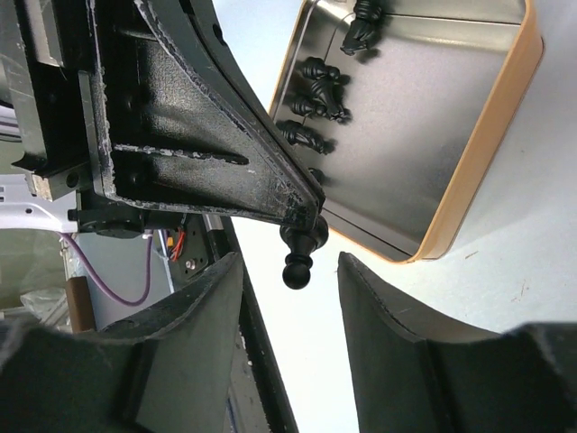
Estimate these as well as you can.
- Is the black pawn at 313,69 located on the left relative to the gripper in this image? Yes or no?
- no
- How far ahead of your fingertips is the black pawn at 313,69, counting only the way the gripper faces?
- 23.7 centimetres
